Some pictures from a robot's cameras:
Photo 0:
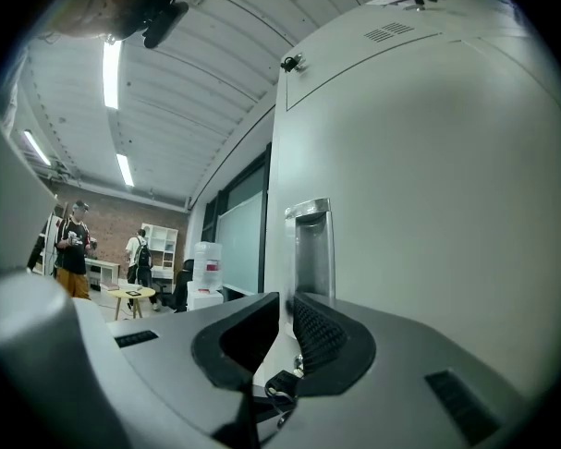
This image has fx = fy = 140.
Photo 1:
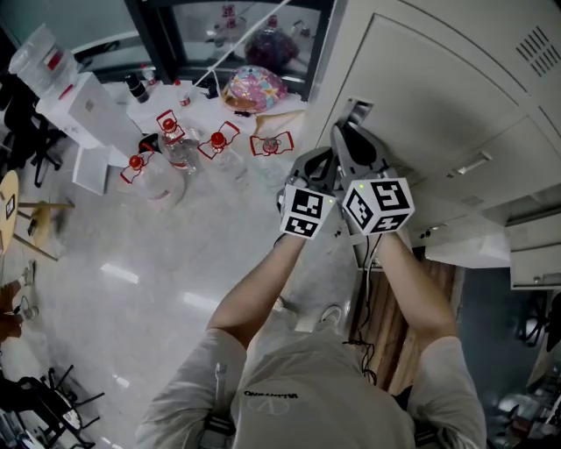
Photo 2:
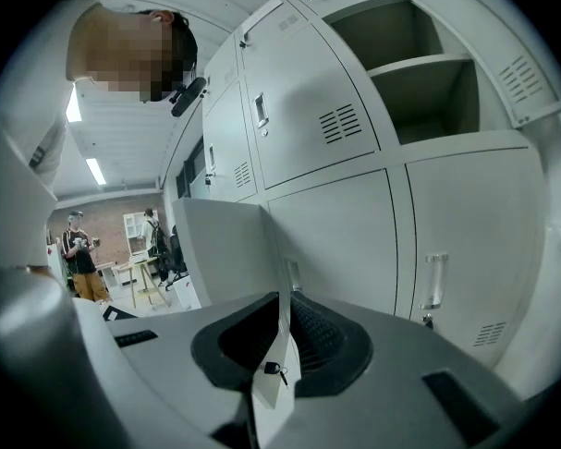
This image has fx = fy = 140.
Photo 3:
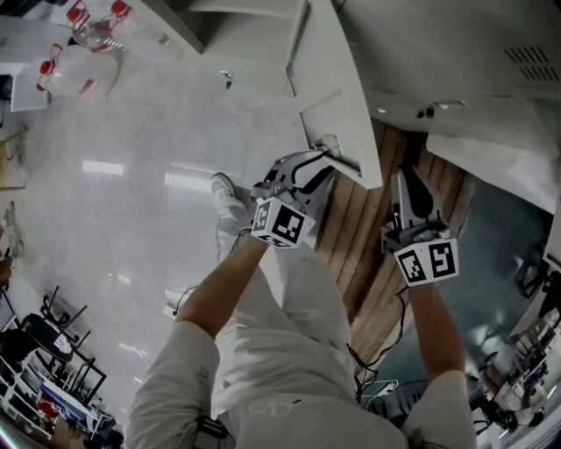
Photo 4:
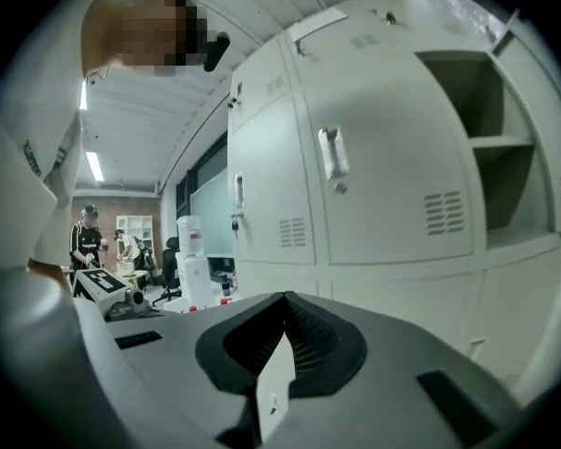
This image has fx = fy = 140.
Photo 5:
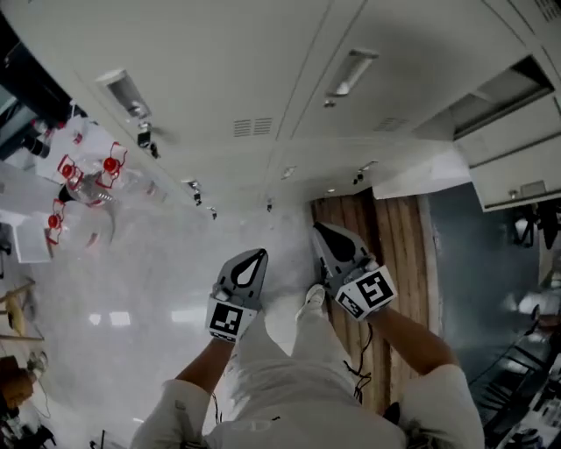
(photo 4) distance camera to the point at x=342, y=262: 0.24 m.
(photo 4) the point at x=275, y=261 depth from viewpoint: 0.34 m.
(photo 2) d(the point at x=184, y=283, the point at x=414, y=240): 2.03 m.
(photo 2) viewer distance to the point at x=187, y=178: 2.71 m.
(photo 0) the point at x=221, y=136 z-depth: 1.77 m.
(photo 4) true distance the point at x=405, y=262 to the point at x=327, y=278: 0.15 m.
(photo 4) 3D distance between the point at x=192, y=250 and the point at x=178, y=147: 2.07 m.
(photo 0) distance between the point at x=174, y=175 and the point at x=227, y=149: 1.71 m.
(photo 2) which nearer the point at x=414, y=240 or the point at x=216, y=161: The point at x=414, y=240.
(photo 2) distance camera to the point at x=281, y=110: 0.27 m.
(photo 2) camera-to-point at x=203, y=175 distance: 2.25 m.
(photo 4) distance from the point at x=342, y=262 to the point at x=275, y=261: 0.16 m.
